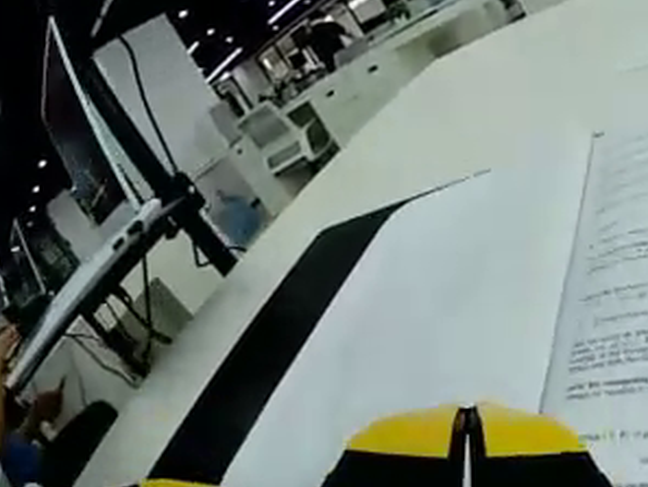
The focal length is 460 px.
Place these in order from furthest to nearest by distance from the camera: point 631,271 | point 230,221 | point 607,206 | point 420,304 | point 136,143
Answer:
1. point 230,221
2. point 136,143
3. point 420,304
4. point 607,206
5. point 631,271

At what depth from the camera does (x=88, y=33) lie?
392.0 cm

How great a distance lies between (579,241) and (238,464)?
21.9 centimetres

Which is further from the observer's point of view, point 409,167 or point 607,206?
point 409,167

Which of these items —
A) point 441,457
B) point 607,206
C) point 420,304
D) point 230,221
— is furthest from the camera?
point 230,221

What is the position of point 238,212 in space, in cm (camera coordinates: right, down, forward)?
(-75.2, -25.3, 399.0)

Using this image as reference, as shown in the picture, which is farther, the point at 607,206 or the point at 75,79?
the point at 75,79

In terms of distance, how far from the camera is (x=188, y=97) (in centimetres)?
459.2

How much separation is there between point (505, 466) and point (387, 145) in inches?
22.25

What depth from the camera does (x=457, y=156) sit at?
406 mm

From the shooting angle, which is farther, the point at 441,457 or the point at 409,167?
the point at 409,167

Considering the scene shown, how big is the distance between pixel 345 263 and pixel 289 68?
5.69 meters

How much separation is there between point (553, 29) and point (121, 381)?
1.82 m

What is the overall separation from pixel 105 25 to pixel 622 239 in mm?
5128

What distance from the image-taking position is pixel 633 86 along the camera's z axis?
28.5cm

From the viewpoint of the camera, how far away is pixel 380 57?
2548 millimetres

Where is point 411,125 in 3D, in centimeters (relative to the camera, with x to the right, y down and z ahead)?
(11.7, -16.3, 61.5)

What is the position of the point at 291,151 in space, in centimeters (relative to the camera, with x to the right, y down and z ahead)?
(-24.9, -64.7, 328.0)

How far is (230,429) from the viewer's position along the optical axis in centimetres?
28.5

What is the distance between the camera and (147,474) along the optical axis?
31.3 cm

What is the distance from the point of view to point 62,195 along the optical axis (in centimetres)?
572.9

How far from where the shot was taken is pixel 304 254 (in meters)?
0.46

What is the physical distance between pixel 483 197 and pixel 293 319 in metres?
0.17
